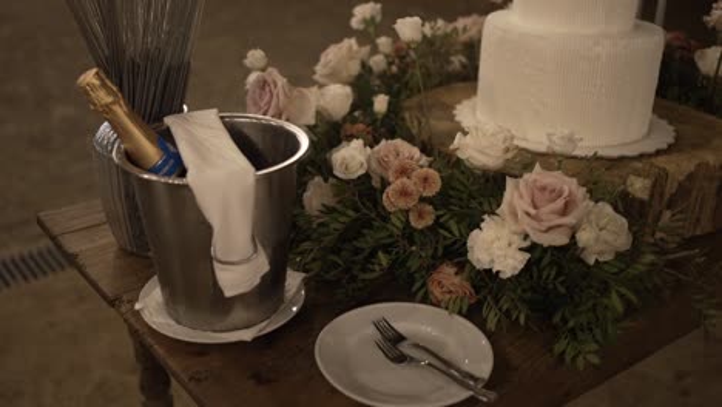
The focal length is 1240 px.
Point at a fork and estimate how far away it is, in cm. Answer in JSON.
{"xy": [415, 361], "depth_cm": 132.5}
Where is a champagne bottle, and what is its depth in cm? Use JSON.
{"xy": [130, 127], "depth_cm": 129.2}
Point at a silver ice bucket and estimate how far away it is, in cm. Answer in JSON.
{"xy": [195, 232], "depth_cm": 126.9}
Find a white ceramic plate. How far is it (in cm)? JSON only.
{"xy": [201, 336], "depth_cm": 134.1}
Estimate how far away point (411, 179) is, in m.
1.412
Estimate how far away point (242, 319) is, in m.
1.351
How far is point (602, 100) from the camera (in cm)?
159.5
